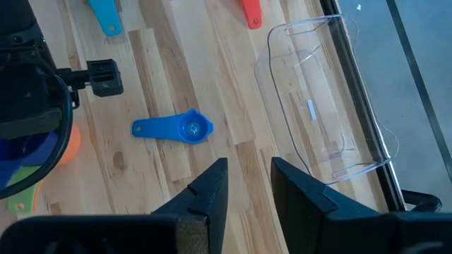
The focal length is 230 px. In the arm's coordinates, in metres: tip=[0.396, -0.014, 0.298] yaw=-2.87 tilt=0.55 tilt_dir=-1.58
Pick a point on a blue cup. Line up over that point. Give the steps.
Blue cup: at (188, 128)
Going straight down, the gripper lands at: (208, 166)
Offset right in the picture ≈ -0.037 m
Offset up in the picture ≈ 0.064 m
Picture right, in the arm's axes = (cos(yaw), sin(yaw)) = (cos(-2.87), sin(-2.87)) = (-0.963, -0.268)
Picture up, in the arm's axes = (-sin(yaw), cos(yaw)) = (0.268, -0.963)
Move = offset right · picture right + offset up · picture up = -0.037 · (-0.963, -0.268) + 0.064 · (0.268, -0.963) = (0.053, -0.052) m
Target = tip + move = (0.396, -0.014) + (0.053, -0.052) = (0.449, -0.066) m
Length of the move = √(0.053² + (-0.052)²) = 0.074 m
Lined up to begin with (within 0.02 m)? 0.074 ≥ 0.02, so no
